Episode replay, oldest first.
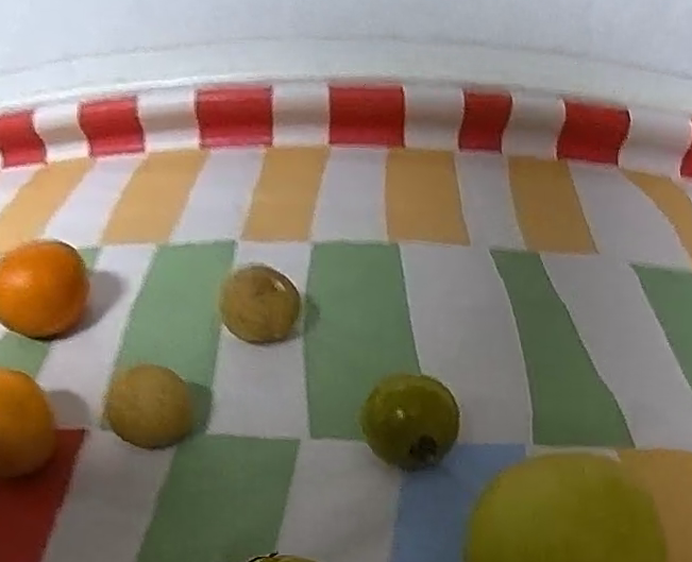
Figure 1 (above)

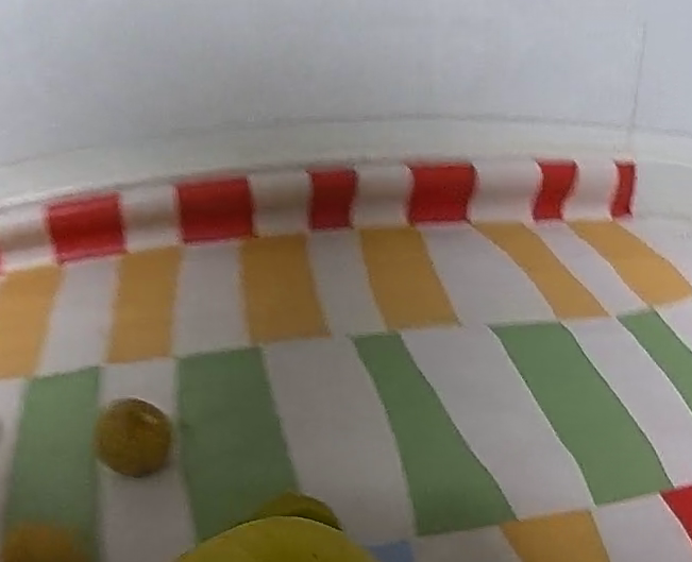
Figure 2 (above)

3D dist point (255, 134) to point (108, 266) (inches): 4.5
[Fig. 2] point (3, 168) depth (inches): 13.7
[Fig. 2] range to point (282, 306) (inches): 12.6
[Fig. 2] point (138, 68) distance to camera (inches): 13.5
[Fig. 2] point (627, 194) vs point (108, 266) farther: point (627, 194)
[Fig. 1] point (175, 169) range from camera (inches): 14.2
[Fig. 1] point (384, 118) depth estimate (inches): 14.6
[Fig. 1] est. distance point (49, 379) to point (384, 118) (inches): 9.3
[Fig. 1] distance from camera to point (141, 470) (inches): 7.3
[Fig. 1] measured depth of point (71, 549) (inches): 6.3
